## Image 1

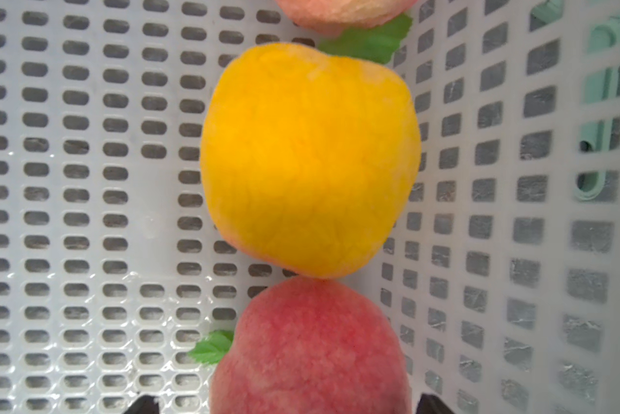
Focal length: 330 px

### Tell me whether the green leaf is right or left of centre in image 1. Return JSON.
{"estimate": "left"}

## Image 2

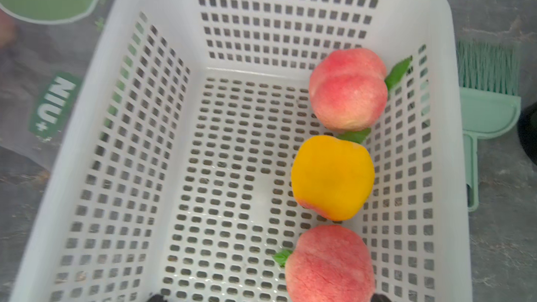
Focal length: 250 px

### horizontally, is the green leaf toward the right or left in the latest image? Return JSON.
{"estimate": "right"}

